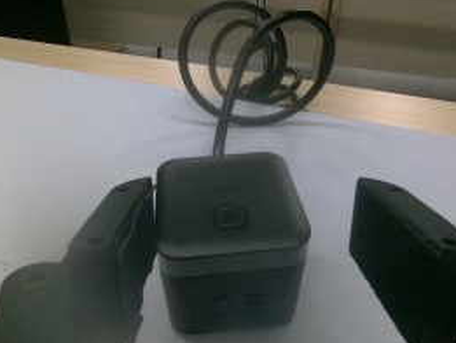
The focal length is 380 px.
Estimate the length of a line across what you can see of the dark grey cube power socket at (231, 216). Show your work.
Actual size ≈ 7.6 cm
Endpoints: (227, 157), (240, 328)
Size in pixels = √((240 - 227)² + (328 - 157)²) = 171 px
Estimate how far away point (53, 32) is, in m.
1.18
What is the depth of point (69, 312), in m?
0.06
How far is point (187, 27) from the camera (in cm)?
28.7
